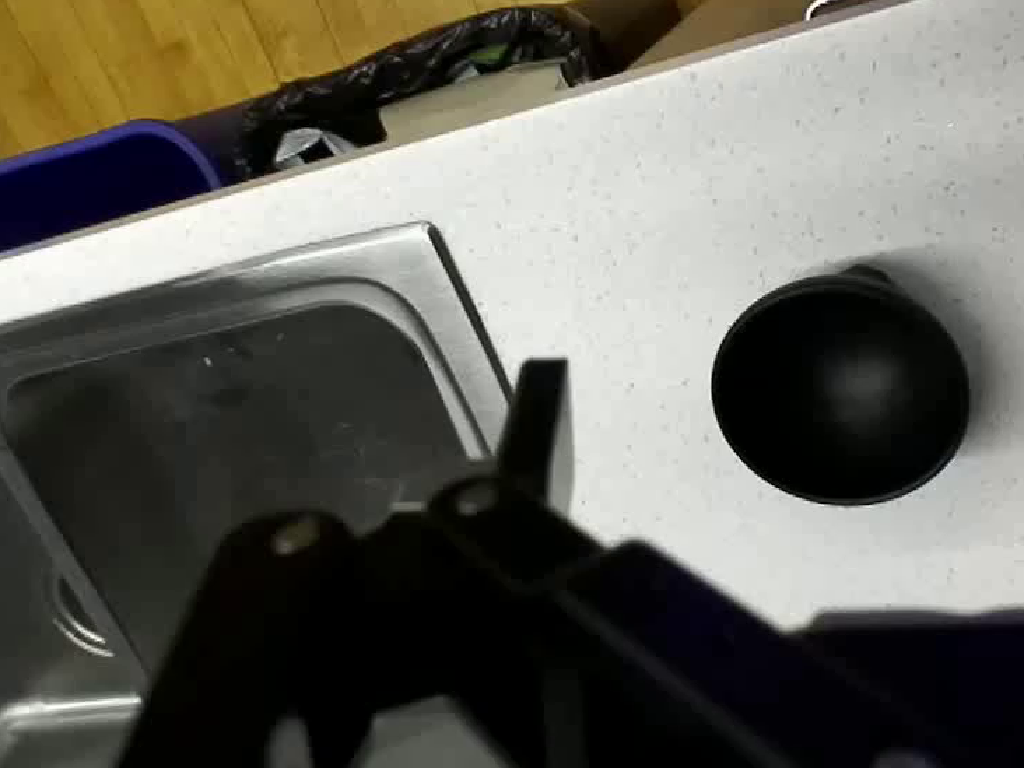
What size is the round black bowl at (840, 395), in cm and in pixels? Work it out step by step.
Real span ≈ 12.1 cm
Opposite edges: (754, 303), (929, 478)
Apparent span = sqrt((929 - 754)^2 + (478 - 303)^2) = 247 px
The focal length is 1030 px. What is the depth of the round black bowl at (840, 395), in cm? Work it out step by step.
Depth = focal length * real span / apparent span = 1030 * 12.1 / 247 = 50.5 cm
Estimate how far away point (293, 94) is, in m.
0.990
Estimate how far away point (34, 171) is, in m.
1.127
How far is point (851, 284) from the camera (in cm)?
48.7
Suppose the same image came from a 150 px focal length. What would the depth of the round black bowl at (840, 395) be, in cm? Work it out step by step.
Depth = focal length * real span / apparent span = 150 * 12.1 / 247 = 7.3 cm
